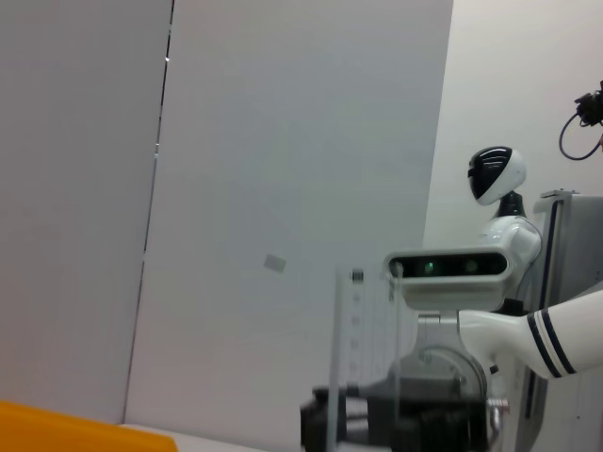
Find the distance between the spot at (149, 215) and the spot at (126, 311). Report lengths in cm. 14.4 centimetres
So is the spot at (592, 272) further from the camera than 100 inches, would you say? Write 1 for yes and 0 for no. 0
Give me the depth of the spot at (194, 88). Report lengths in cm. 84.1 centimetres
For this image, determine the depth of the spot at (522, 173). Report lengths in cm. 198.7 centimetres
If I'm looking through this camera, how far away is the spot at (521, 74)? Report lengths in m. 2.645 metres
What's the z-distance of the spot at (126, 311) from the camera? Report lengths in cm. 83.2 centimetres
